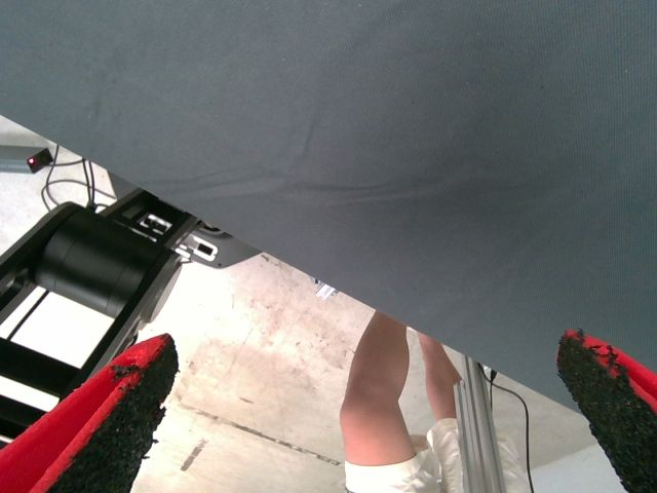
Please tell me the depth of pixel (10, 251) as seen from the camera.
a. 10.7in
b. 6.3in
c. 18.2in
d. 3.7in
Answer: c
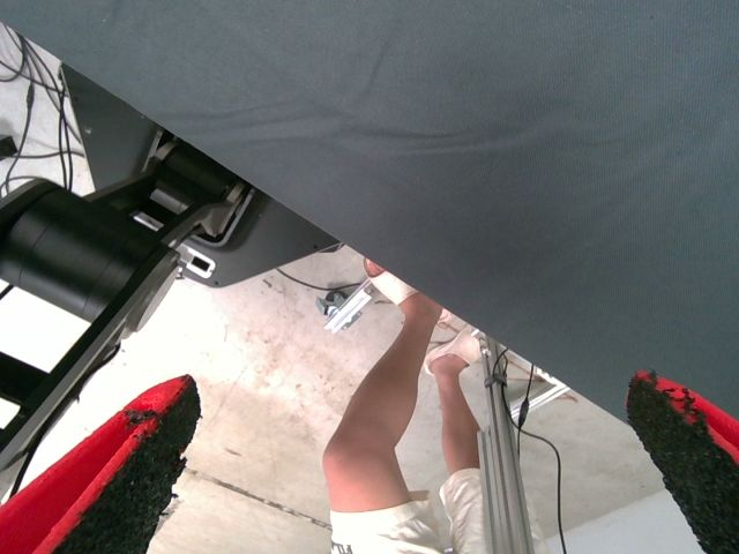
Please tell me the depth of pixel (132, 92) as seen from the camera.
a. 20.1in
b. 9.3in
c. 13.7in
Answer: b
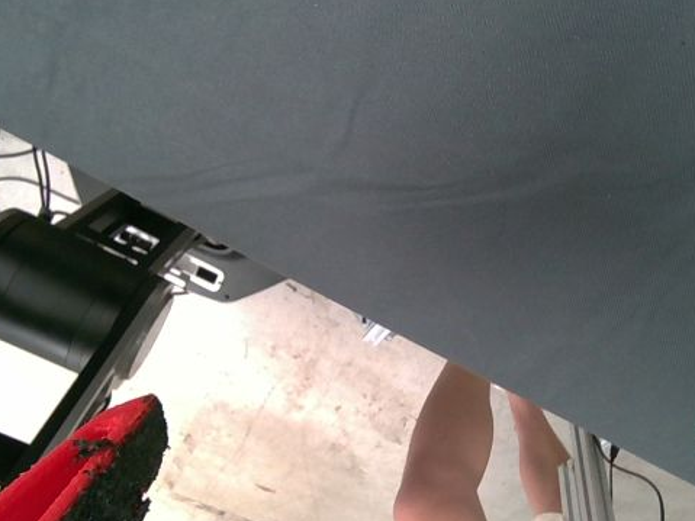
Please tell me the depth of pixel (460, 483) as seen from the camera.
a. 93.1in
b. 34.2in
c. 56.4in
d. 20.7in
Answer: b
